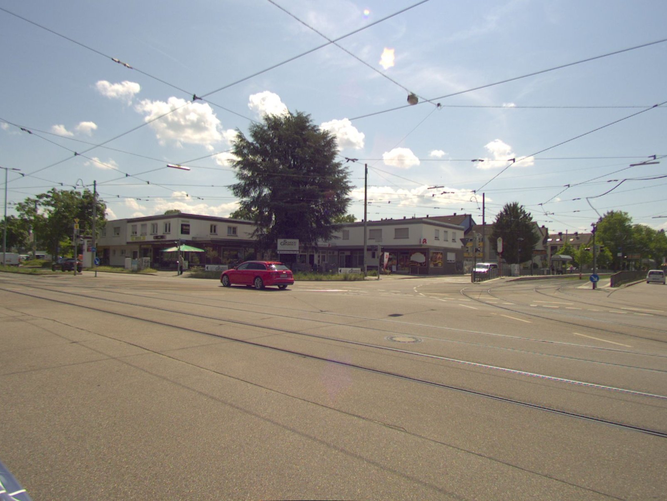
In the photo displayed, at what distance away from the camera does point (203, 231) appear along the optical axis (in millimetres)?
53589

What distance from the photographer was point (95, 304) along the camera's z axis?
13395 mm

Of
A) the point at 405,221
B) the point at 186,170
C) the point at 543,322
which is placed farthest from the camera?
the point at 405,221

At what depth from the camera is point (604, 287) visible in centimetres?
3134

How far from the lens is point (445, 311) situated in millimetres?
13280

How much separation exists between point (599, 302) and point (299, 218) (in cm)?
3402

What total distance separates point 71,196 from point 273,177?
34942 millimetres

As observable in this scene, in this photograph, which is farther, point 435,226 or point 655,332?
point 435,226

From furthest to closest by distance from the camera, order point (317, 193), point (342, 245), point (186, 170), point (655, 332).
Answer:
1. point (342, 245)
2. point (317, 193)
3. point (186, 170)
4. point (655, 332)

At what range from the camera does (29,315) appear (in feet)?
34.9

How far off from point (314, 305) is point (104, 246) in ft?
199

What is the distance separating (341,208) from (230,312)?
35354 mm

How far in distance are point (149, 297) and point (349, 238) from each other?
45.9 metres

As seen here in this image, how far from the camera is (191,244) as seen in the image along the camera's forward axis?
52.3 meters

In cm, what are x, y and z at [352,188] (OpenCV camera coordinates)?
(208, -690, 4773)

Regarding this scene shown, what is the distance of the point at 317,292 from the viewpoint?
20851 millimetres

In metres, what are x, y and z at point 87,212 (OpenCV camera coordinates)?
(-33.55, -5.08, 55.14)

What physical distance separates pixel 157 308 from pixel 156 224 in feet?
148

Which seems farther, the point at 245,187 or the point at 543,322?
the point at 245,187

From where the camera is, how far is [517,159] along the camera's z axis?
50.6 ft

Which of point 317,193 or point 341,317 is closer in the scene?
point 341,317

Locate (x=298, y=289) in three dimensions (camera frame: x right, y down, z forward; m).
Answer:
(-1.85, 2.01, 22.04)

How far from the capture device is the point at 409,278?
46.7 m
